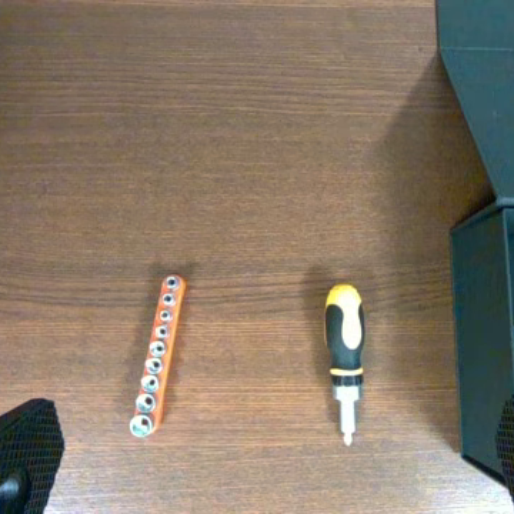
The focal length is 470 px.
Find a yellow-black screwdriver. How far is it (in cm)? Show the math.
Location: (343, 300)
Endpoints: (344, 284), (344, 441)
Span in pixels = 441 - 284 = 157 px
Real span: about 12.0 cm
Distance from the camera = focal length * real span / span in pixels = 470 * 12.0 / 157 = 35.9 cm
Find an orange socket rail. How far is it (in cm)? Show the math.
Location: (149, 400)
Endpoints: (142, 437), (178, 277)
Span in pixels = sqrt((178 - 142)^2 + (437 - 277)^2) = 164 px
Real span: about 12.0 cm
Distance from the camera = focal length * real span / span in pixels = 470 * 12.0 / 164 = 34.4 cm
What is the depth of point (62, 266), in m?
0.37
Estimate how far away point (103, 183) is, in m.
0.39
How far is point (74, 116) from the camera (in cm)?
39.5
